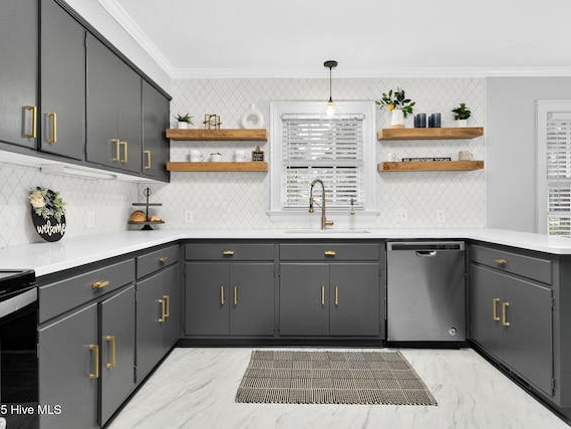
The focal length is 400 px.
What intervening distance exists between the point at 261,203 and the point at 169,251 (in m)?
1.18

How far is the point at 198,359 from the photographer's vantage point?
120 inches

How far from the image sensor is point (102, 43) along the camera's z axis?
8.13 ft

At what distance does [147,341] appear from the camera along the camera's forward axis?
8.45 feet

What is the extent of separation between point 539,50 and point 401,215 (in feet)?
5.98

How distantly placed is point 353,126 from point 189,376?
265cm

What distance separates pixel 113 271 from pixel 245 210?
1.91 m

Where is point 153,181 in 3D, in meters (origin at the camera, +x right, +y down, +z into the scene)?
(-1.23, -0.31, 3.70)

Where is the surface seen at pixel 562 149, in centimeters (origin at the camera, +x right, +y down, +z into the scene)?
(268, -63, 380)

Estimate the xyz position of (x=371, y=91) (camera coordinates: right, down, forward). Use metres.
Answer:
(0.84, -1.20, 3.87)

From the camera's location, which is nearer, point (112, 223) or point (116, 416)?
point (116, 416)

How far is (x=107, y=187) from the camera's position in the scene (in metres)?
3.29

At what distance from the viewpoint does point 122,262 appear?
7.21 ft

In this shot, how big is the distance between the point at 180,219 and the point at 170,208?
146 mm

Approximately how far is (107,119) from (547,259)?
2763mm

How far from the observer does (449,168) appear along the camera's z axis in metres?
3.68

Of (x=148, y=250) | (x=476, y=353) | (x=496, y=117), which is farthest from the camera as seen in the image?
(x=496, y=117)

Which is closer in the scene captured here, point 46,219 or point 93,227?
point 46,219

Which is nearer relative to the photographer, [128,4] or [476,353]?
[128,4]

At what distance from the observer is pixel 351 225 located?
387 centimetres

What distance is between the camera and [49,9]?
6.23ft

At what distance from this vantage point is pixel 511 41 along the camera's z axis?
3207mm

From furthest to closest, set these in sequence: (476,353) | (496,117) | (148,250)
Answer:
1. (496,117)
2. (476,353)
3. (148,250)
